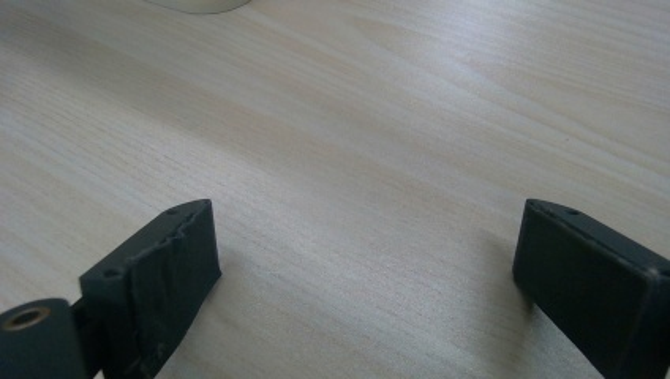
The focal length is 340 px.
Query: Estimate the camera's range to point (x=199, y=318).
a. 4.9 centimeters b. 9.8 centimeters
Result: b
Query: Quick one: point (x=79, y=212) or point (x=63, y=103), which is farther out from the camera?
a. point (x=63, y=103) b. point (x=79, y=212)
Result: a
Query: What's the distance to point (x=430, y=171) from the camera position?
a. 6.2 centimeters b. 23.4 centimeters c. 12.0 centimeters d. 3.2 centimeters
Result: c
Query: Is the gap between the camera and point (x=361, y=311) smaller than 19 centimeters?
a. No b. Yes
Result: b
Query: Give me the depth of point (x=515, y=62).
a. 4.3 centimeters b. 14.5 centimeters c. 2.4 centimeters d. 7.9 centimeters
Result: b
Query: Does point (x=506, y=327) lie beyond 20 centimeters of the camera?
a. No b. Yes
Result: a
